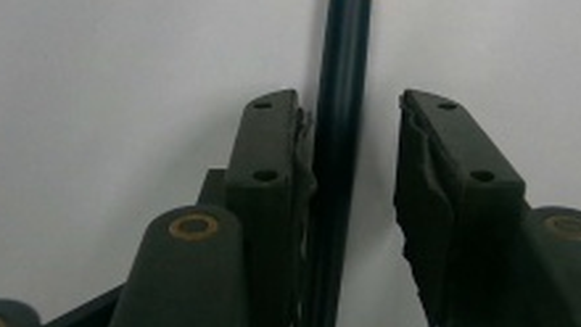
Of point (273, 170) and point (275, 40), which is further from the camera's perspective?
point (275, 40)

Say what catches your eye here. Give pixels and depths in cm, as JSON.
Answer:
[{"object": "dark handle", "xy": [334, 148], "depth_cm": 9.8}]

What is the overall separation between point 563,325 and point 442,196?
24 mm

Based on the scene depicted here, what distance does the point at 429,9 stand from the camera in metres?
0.110

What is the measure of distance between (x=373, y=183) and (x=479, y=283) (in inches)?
1.45

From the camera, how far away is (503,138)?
0.376 feet

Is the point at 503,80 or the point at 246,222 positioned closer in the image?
the point at 246,222

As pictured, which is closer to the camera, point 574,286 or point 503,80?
point 574,286

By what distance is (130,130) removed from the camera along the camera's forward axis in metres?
0.105

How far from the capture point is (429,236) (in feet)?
0.274

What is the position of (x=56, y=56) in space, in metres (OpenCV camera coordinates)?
(-0.041, -0.019, 0.102)

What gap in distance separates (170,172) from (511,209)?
0.061 metres

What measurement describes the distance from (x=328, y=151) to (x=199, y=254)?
3.8cm

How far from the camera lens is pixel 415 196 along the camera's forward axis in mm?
89

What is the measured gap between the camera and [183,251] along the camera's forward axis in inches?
2.65

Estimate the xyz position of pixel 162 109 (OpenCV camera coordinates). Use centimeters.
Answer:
(-2.3, -1.0, 10.5)

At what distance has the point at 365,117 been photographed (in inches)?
4.34

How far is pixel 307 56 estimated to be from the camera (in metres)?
0.108
